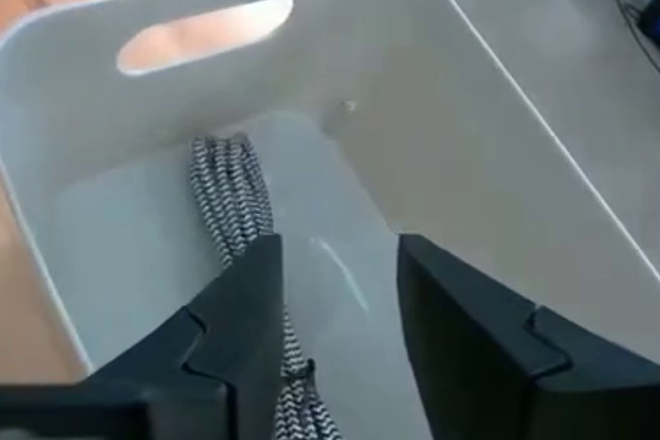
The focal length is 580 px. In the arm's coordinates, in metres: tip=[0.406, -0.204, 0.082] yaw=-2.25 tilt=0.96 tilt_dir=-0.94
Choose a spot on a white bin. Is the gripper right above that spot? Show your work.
White bin: pixel (445, 48)
Spot straight below the gripper: (233, 368)
Error right in the image ≈ 0.046 m
Error up in the image ≈ 0.090 m
Image right, in the arm's axes = (cos(yaw), sin(yaw)) = (cos(-2.25), sin(-2.25)) = (-0.628, -0.778)
Image up, in the arm's axes = (-sin(yaw), cos(yaw)) = (0.778, -0.628)
Move = error right × image right + error up × image up = 0.046 × (-0.628, -0.778) + 0.090 × (0.778, -0.628) = (0.041, -0.092) m
Target = tip + move = (0.406, -0.204) + (0.041, -0.092) = (0.447, -0.296) m
Length of the move = √(0.041² + (-0.092)²) = 0.101 m
Lined up (within 0.02 m)? 0.101 ≥ 0.02, so no
